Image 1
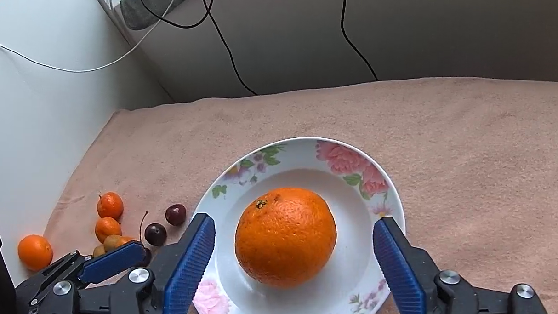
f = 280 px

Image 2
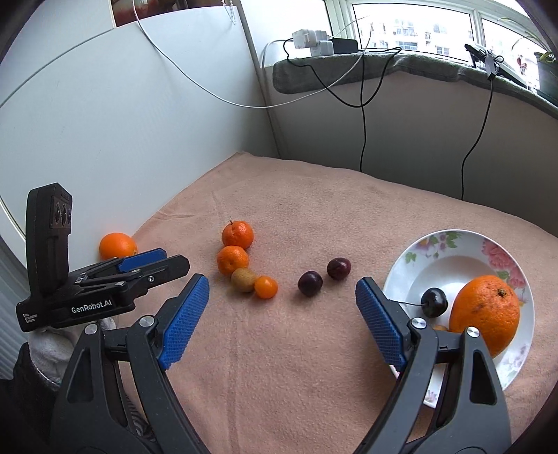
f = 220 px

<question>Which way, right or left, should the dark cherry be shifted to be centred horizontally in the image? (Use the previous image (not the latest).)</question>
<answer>Right.</answer>
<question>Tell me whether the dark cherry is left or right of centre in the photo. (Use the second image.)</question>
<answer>Right.</answer>
